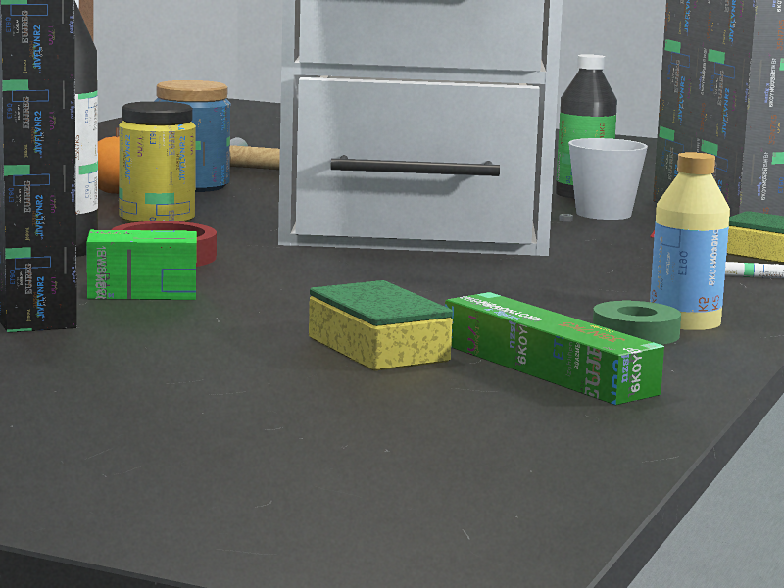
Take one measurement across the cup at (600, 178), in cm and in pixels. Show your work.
Physical span ~ 7.0 cm
Endpoints: (572, 178), (639, 178)
Apparent span = 639 - 572 = 67 px
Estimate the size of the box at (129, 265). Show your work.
Physical span ~ 8.9 cm
Endpoints: (87, 265), (195, 265)
Apparent span = 195 - 87 = 108 px
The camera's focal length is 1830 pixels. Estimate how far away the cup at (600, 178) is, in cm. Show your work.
Depth = focal length * physical span / apparent span = 1830 * 7.0 / 67 = 191.2 cm
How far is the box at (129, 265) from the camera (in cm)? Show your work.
Depth = focal length * physical span / apparent span = 1830 * 8.9 / 108 = 150.8 cm
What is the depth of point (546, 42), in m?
1.733
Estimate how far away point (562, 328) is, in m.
1.341
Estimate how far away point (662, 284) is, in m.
1.500
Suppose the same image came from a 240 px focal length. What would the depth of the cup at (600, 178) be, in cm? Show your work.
Depth = focal length * physical span / apparent span = 240 * 7.0 / 67 = 25.1 cm
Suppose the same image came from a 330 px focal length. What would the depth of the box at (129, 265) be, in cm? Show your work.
Depth = focal length * physical span / apparent span = 330 * 8.9 / 108 = 27.2 cm
